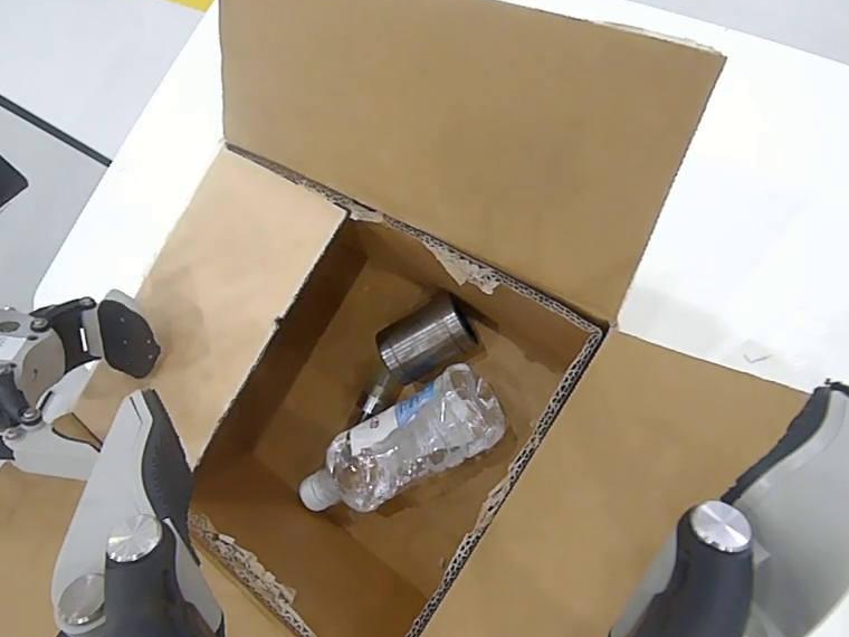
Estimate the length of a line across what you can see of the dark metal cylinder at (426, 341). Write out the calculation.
Physical span: about 7.7 cm
Opposite edges: (385, 367), (466, 317)
Span in pixels = sqrt((466 - 385)^2 + (367 - 317)^2) = 95 px
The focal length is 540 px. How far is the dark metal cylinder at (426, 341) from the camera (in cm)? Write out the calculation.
Depth = focal length * physical span / span in pixels = 540 * 7.7 / 95 = 43.8 cm
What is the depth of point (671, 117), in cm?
21.0
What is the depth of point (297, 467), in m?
0.494
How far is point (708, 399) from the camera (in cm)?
20.9
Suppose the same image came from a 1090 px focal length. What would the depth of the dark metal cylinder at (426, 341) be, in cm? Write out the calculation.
Depth = focal length * physical span / span in pixels = 1090 * 7.7 / 95 = 88.3 cm
